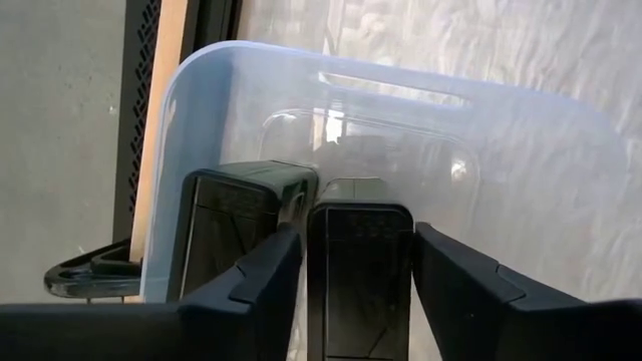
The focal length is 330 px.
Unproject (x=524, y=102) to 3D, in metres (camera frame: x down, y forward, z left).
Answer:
(-0.042, 0.165, -0.103)

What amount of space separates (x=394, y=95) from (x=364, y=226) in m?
0.102

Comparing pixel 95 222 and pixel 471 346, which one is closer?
pixel 471 346

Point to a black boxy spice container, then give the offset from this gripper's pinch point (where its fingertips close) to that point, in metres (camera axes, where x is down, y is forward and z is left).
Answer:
(358, 271), offset (0.006, -0.015, 0.000)

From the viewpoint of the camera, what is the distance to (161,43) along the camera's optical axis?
170 millimetres

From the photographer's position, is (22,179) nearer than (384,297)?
No

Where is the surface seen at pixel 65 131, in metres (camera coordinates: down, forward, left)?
(-0.188, 1.148, 0.923)

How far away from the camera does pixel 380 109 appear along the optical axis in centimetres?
17.3

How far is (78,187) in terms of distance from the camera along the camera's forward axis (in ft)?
3.845

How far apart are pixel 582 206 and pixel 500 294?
14.9 cm

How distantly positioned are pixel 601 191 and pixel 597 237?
0.025m

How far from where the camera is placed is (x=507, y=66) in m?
0.164

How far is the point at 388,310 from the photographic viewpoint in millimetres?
95

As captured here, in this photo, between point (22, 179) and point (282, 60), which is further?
point (22, 179)

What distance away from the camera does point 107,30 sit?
3.553ft

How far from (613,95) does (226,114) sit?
0.201 meters

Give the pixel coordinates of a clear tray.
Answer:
(522, 130)

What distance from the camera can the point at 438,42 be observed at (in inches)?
6.55

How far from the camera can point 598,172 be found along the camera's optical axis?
0.165 metres
